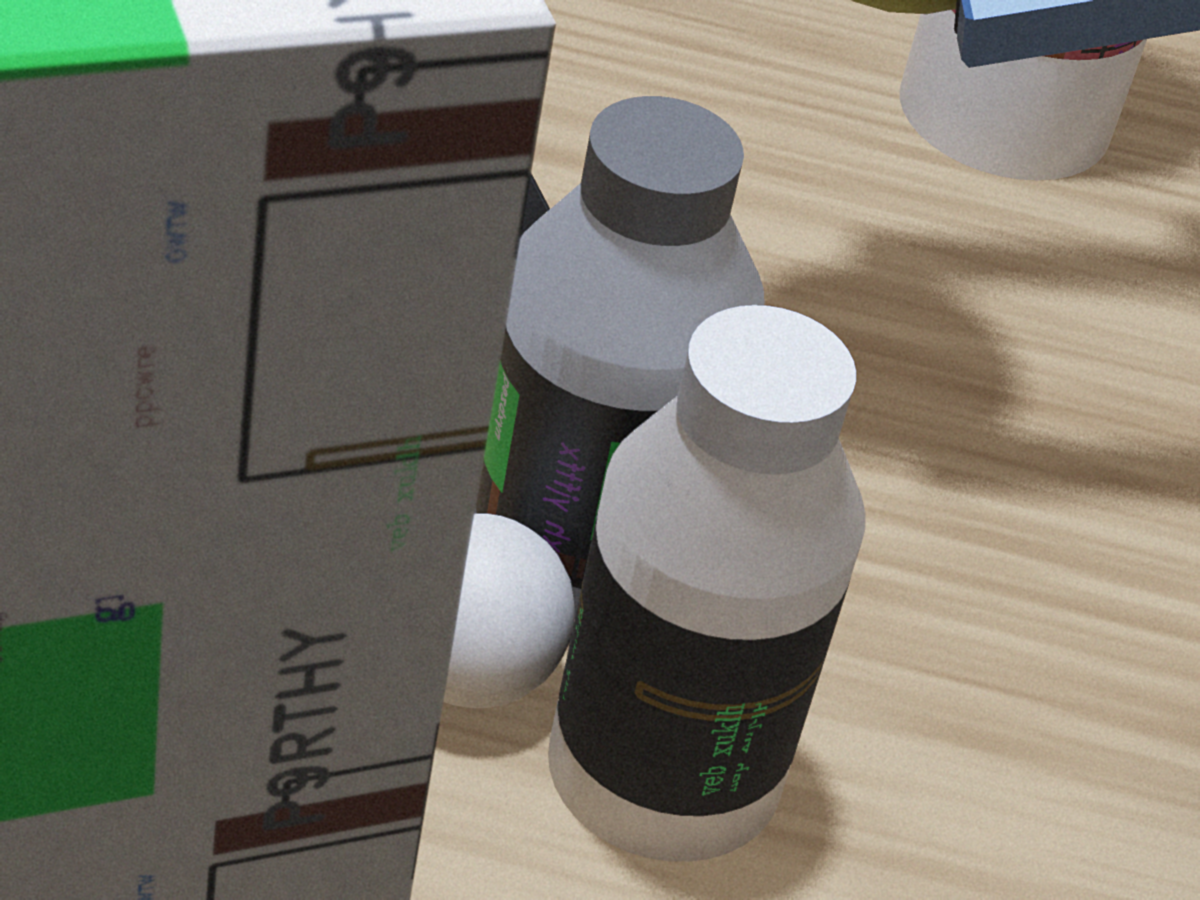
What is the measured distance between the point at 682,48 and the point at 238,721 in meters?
0.463

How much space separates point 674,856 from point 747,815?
0.017 m

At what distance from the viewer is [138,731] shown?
280mm

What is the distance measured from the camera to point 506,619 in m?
0.515

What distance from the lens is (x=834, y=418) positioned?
455mm

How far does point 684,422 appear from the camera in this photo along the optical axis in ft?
1.517

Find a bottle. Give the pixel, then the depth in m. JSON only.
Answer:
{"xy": [711, 593], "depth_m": 0.466}

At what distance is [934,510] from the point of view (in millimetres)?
604

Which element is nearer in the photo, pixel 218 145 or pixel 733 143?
pixel 218 145

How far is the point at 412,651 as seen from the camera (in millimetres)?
286

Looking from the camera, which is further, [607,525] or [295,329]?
[607,525]

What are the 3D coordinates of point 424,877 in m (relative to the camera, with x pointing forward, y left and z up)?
(0.509, 0.034, -0.084)

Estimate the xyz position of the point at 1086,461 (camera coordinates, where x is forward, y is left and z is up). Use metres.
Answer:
(0.624, -0.117, -0.003)

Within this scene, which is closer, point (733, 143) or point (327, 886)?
point (327, 886)

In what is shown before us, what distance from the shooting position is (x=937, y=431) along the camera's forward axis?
2.047 feet

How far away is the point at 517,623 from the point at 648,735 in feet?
0.125

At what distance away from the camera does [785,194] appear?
2.234 feet

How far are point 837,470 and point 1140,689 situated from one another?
13.7 centimetres
